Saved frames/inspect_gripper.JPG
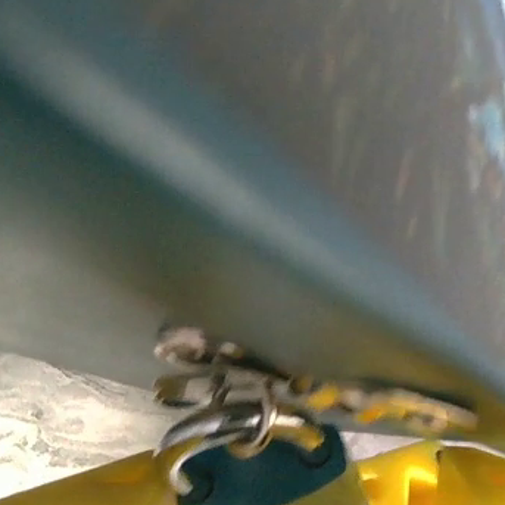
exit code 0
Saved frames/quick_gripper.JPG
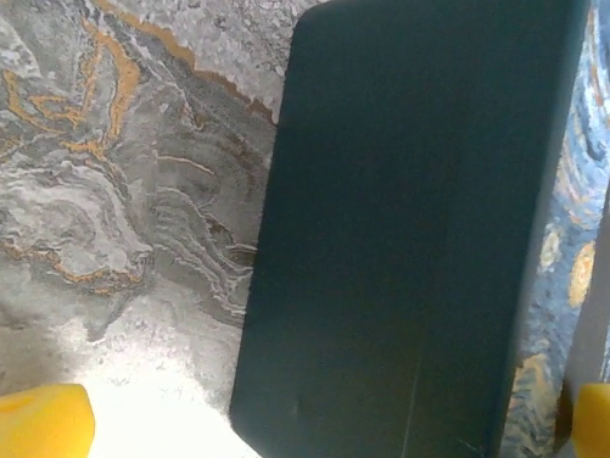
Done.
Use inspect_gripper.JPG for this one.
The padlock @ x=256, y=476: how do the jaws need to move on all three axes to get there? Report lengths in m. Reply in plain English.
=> Roughly 0.008 m to the left, 0.009 m up and 0.008 m back.
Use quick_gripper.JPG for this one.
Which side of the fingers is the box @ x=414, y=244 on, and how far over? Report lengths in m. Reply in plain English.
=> 0.015 m to the right or so.
